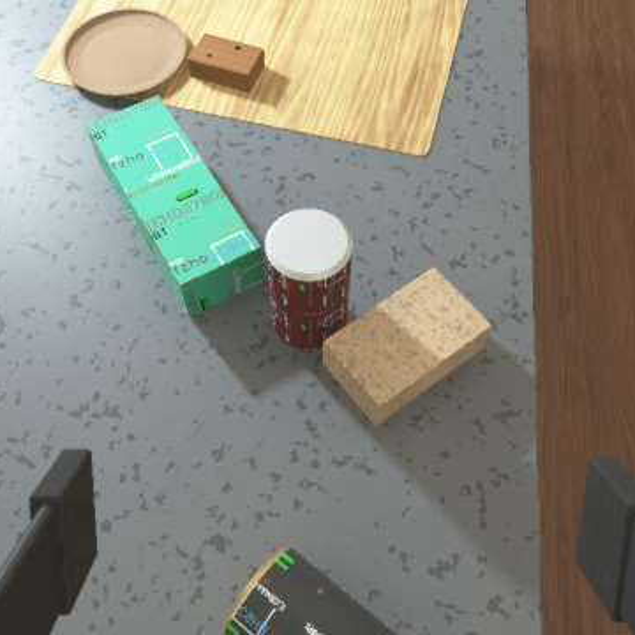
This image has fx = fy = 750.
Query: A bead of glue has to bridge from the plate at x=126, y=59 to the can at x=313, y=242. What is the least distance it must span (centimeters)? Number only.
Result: 29
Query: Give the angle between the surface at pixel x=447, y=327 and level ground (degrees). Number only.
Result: 0
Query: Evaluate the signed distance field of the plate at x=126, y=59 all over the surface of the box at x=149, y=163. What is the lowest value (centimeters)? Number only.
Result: 6
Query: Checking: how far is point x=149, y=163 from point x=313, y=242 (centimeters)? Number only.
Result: 21
